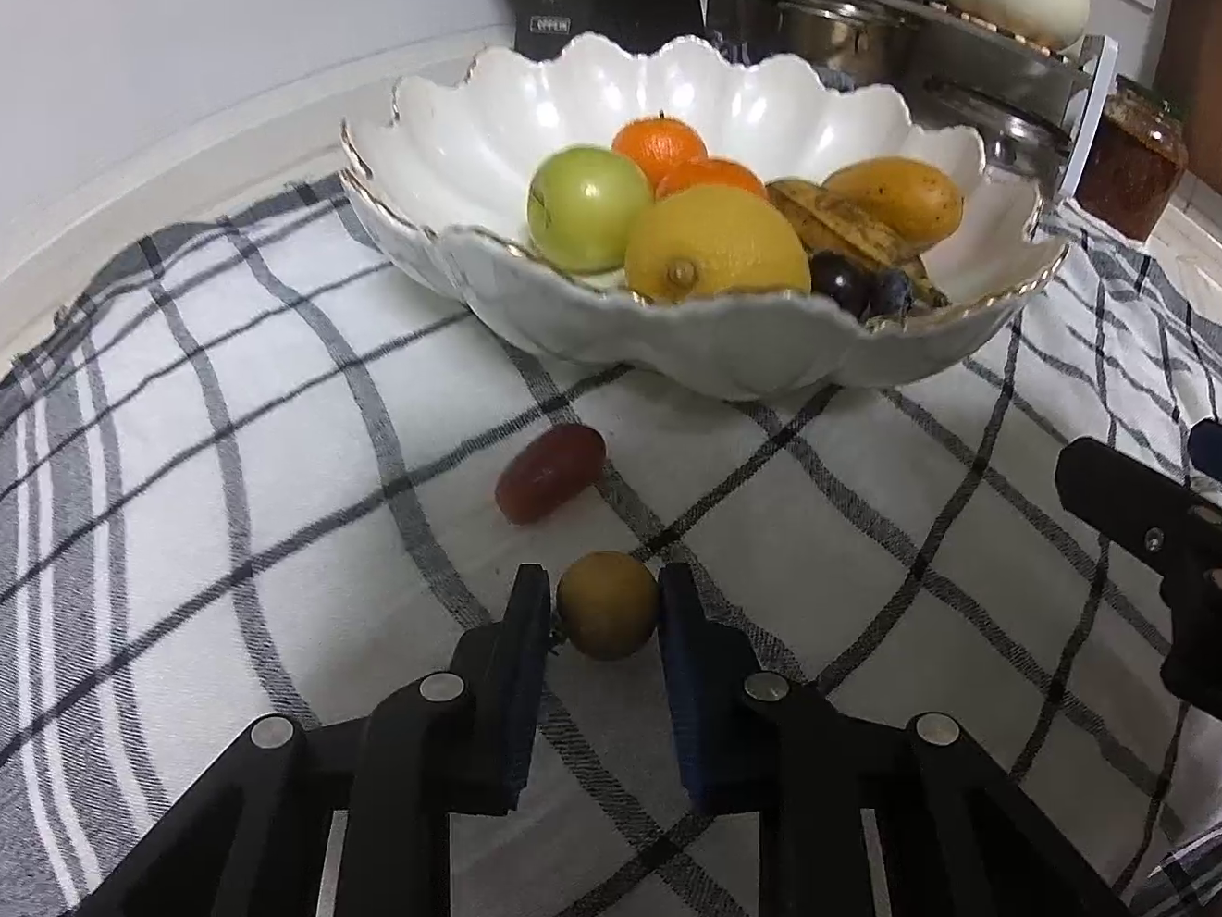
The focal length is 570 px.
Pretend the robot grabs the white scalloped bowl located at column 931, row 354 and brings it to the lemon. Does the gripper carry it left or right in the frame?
left
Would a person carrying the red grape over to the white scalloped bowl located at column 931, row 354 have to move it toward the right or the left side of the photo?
right
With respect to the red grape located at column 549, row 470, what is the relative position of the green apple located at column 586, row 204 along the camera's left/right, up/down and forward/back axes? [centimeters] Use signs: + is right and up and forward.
(0.8, 8.9, 3.8)
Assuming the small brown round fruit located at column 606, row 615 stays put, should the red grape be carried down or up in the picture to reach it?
down
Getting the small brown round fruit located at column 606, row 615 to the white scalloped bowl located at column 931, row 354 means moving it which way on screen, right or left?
right
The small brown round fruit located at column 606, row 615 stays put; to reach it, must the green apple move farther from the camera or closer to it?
closer
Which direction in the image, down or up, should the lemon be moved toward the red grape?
down
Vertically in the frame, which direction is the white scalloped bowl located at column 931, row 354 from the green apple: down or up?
down
